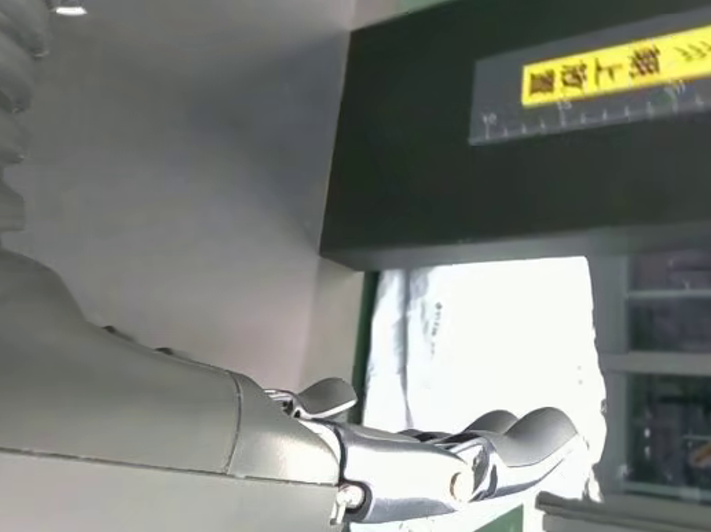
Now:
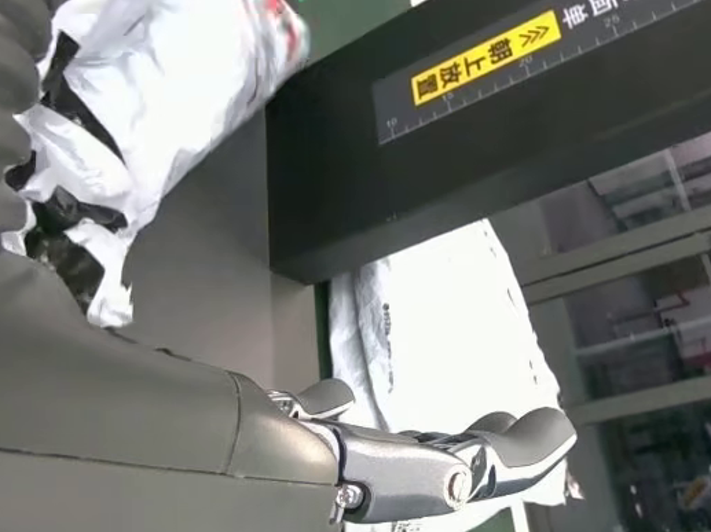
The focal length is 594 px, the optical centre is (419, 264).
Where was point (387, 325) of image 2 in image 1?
[435, 324]
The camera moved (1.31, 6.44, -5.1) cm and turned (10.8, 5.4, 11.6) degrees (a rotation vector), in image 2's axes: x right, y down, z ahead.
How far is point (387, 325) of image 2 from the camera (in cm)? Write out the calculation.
Match in image 1: (435, 324)
Lens distortion: small
Without the rotation = (435, 324) rotated by (-10.8, -5.4, -11.6) degrees = (403, 441)
Shift in y = 441 - 325 = 116 px
Pixels from centre = 441 - 264 = 177 px
Depth = (focal length * move down - pixels from centre * move ahead) / shift = (594 * 6.44 - 177 * (-5.1)) / 116 = (3825.36 - (-902.7)) / 116 = 4728.06 / 116 = 40.8 cm
